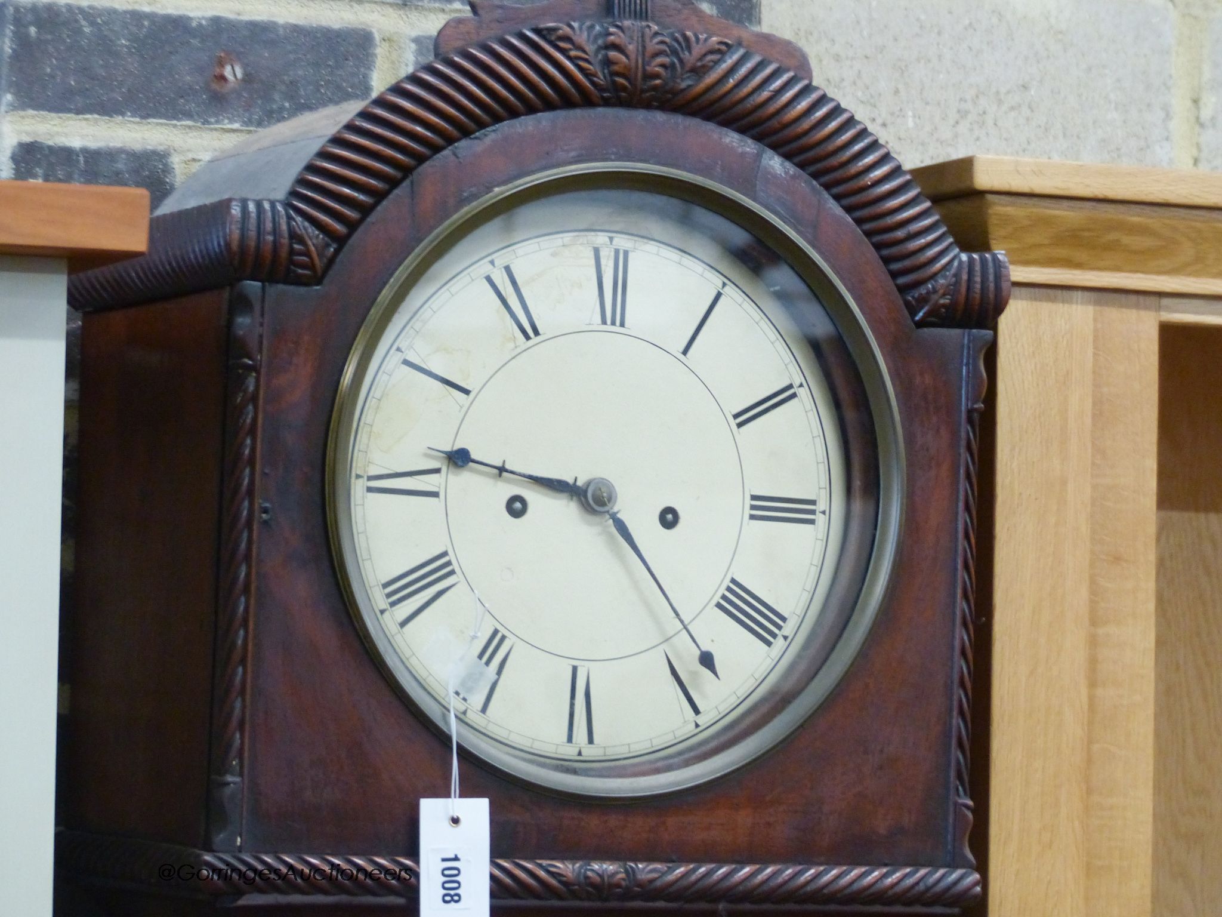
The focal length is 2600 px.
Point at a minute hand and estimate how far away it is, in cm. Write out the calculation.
Position in the image: (656, 582)
Edge pixels: (613, 513), (720, 679)
Size in pixels = √((720 - 613)² + (679 - 513)²) = 197 px
True size ≈ 11.4 cm
Distance = focal length × true size / size in pixels = 2600 × 11.4 / 197 = 150.5 cm
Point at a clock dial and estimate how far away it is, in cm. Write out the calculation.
Position in the image: (596, 488)
Edge pixels: (592, 791), (596, 194)
Size in pixels = √((596 - 592)² + (791 - 194)²) = 597 px
True size ≈ 34.2 cm
Distance = focal length × true size / size in pixels = 2600 × 34.2 / 597 = 148.9 cm
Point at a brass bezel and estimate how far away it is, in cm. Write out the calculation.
Position in the image: (853, 342)
Edge pixels: (530, 176), (784, 734)
Size in pixels = √((784 - 530)² + (734 - 176)²) = 613 px
True size ≈ 35.4 cm
Distance = focal length × true size / size in pixels = 2600 × 35.4 / 613 = 150.1 cm
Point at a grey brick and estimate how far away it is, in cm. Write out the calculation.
Position in the image: (95, 166)
Edge pixels: (12, 158), (172, 174)
Size in pixels = √((172 - 12)² + (174 - 158)²) = 161 px
True size ≈ 10.5 cm
Distance = focal length × true size / size in pixels = 2600 × 10.5 / 161 = 169.6 cm
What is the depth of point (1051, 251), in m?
1.661
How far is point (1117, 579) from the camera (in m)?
1.671
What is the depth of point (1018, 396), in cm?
165.1
